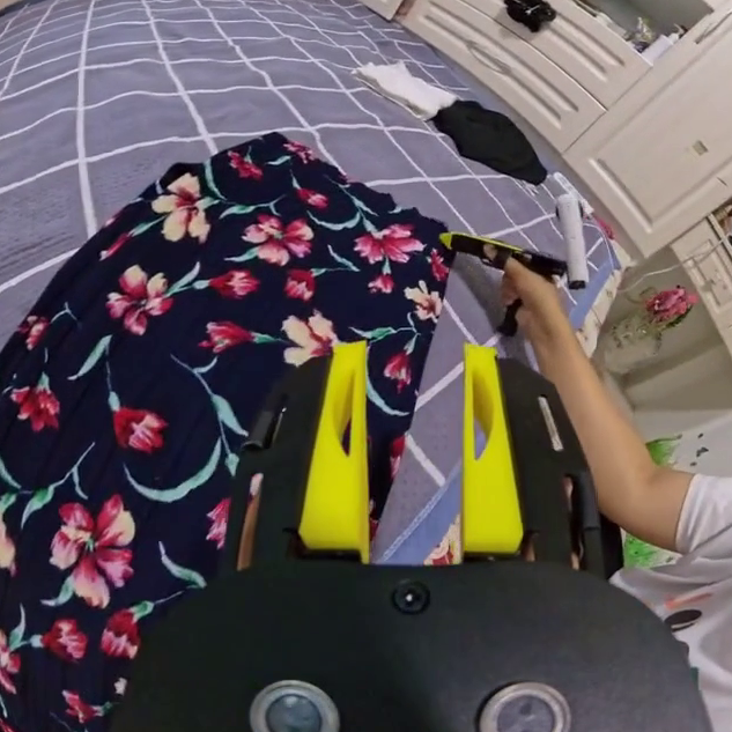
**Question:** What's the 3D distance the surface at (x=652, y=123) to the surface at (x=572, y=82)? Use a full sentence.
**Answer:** Taking depth into account, the surface at (x=652, y=123) and the surface at (x=572, y=82) are 31.4 centimetres apart.

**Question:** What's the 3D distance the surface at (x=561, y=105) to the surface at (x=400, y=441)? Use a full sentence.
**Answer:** Taking depth into account, the surface at (x=561, y=105) and the surface at (x=400, y=441) are 126.3 centimetres apart.

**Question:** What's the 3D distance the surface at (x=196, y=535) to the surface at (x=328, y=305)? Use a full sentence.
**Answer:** Taking depth into account, the surface at (x=196, y=535) and the surface at (x=328, y=305) are 25.1 centimetres apart.

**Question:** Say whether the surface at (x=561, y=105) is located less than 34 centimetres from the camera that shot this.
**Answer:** No

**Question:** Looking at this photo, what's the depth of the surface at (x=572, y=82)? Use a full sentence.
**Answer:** The z-distance from the camera to the surface at (x=572, y=82) is 69.4 centimetres.

